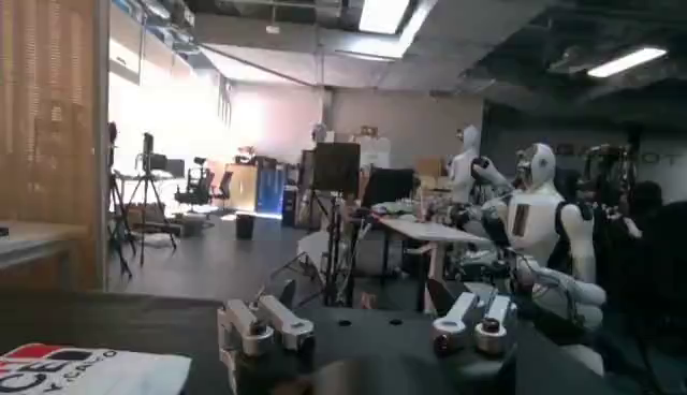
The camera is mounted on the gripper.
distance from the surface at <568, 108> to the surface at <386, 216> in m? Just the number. 6.55
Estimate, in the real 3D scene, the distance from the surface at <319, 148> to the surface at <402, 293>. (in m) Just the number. 1.65
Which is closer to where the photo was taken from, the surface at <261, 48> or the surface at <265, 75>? surface at <261, 48>
